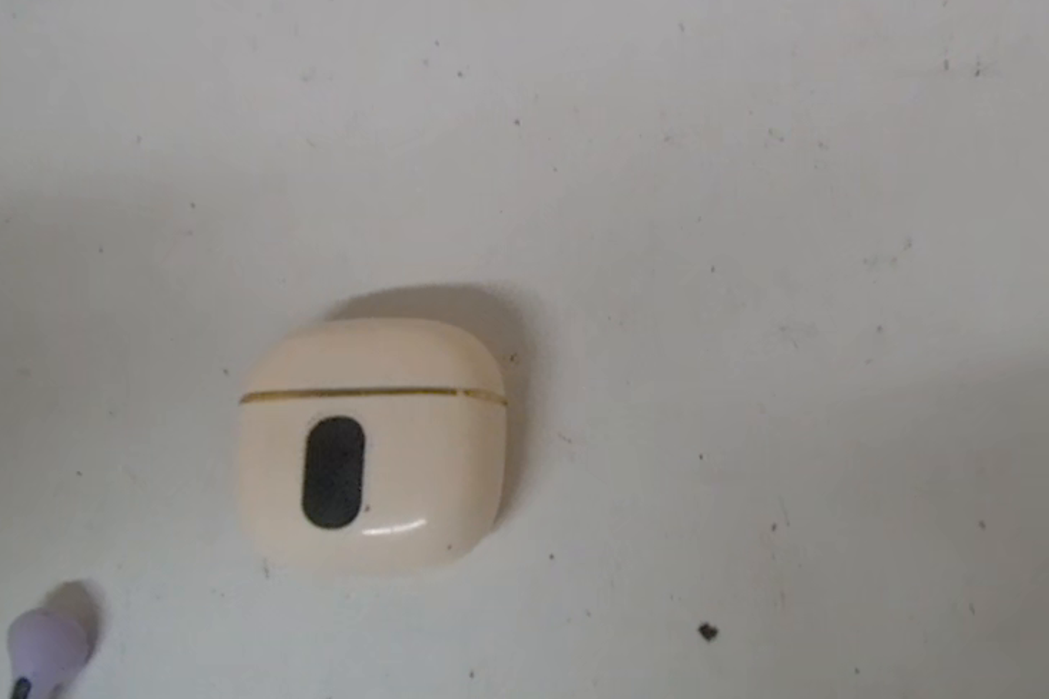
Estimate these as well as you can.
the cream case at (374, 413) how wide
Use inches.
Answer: 2.0
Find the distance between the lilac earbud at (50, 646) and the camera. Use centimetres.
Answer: 19.7
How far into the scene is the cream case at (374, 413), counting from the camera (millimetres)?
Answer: 177
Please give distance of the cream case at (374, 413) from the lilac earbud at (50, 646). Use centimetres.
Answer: 8.8
